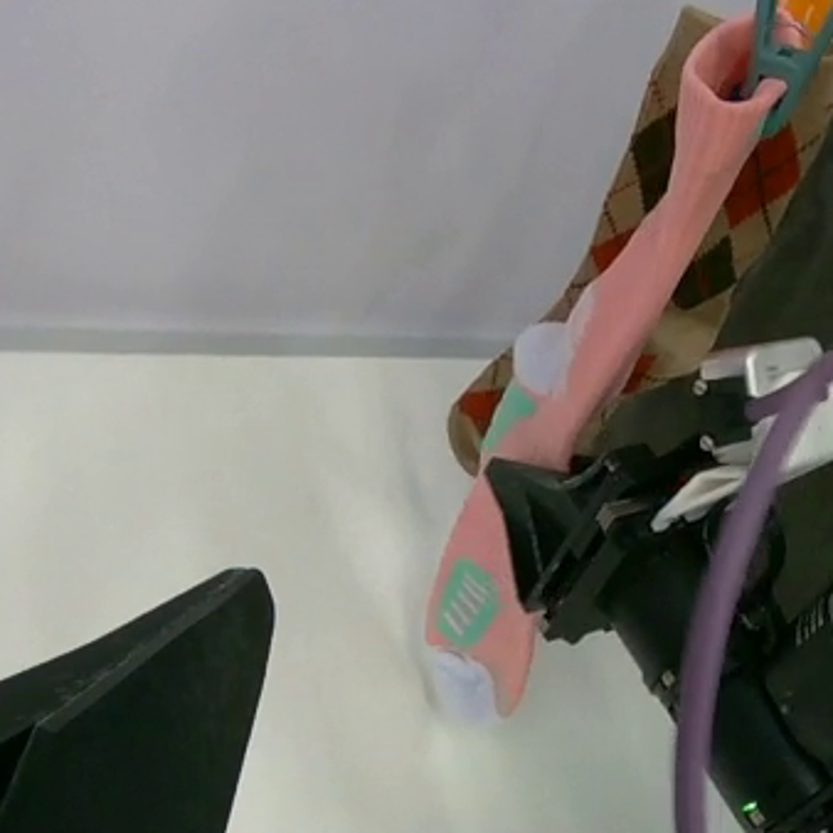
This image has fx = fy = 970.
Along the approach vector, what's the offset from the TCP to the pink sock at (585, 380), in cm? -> About 21.2 cm.
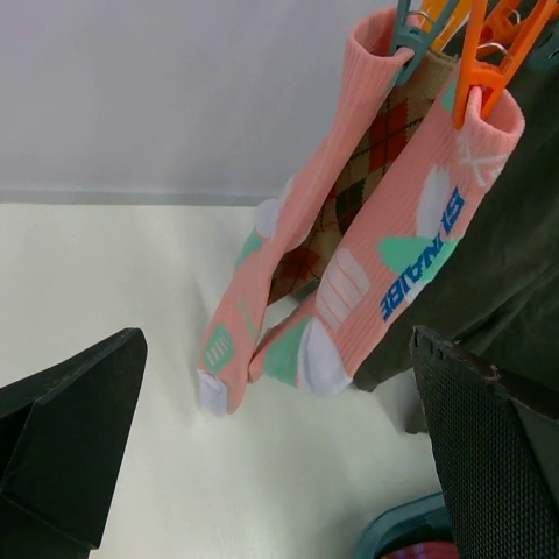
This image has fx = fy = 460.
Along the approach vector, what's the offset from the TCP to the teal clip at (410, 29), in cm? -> About 15.1 cm.
